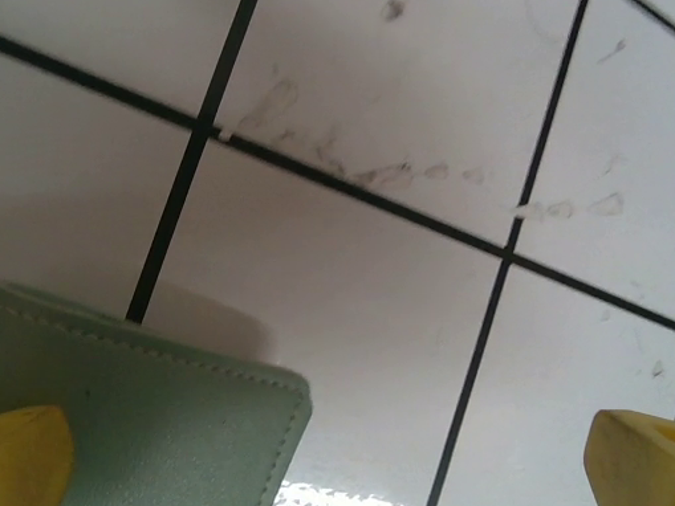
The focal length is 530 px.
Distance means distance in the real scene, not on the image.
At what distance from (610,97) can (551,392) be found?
0.333 feet

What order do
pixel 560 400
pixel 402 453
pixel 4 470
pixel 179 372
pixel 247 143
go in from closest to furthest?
pixel 4 470 → pixel 179 372 → pixel 247 143 → pixel 402 453 → pixel 560 400

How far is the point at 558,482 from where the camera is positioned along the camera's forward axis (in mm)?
180

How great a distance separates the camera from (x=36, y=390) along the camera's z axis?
9.8cm

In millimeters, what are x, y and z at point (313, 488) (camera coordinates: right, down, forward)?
(-7, 64, 144)

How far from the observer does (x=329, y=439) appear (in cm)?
14.5

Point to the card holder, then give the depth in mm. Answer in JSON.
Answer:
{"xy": [151, 433], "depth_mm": 107}

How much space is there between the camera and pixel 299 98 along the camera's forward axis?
0.14 metres

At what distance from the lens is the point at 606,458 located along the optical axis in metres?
0.09

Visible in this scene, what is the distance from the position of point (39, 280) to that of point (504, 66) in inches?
5.56

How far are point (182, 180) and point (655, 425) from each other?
0.11 meters

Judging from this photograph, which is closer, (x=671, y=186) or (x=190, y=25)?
(x=190, y=25)

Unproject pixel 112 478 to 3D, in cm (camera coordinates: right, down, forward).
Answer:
(-4.6, 4.6, 10.6)

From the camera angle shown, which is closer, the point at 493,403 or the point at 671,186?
the point at 493,403

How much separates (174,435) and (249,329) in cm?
3.3

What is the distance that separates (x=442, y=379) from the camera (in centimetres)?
15.8

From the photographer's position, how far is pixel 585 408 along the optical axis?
0.600 feet

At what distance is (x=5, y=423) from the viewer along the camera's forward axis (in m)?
0.08
